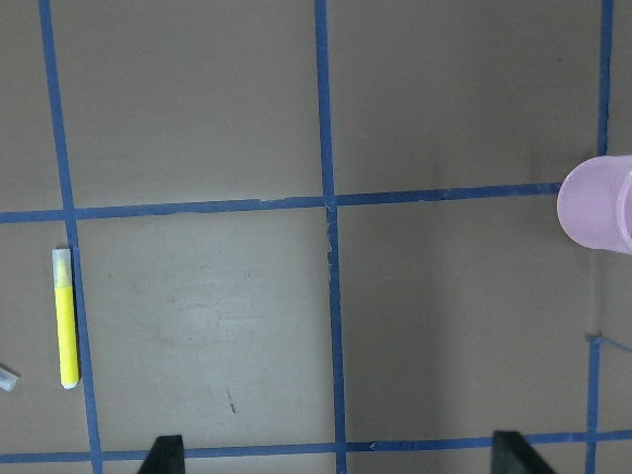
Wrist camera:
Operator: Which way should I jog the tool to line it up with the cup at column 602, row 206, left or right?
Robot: right
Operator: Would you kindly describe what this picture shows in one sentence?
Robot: A grey surface marked with a grid of blue lines holds a yellow stick with a whitish end on the left and a pink cup-like object at the right edge, with dark gripper tips at the bottom.
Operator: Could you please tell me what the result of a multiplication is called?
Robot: The result of a multiplication is called the product.
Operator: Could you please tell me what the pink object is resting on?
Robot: A grey surface with blue lines
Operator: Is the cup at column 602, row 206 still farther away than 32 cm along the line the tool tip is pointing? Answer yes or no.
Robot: No.
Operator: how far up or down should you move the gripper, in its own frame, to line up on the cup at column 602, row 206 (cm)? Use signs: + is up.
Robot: 7.5
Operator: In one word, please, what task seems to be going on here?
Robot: Unclear
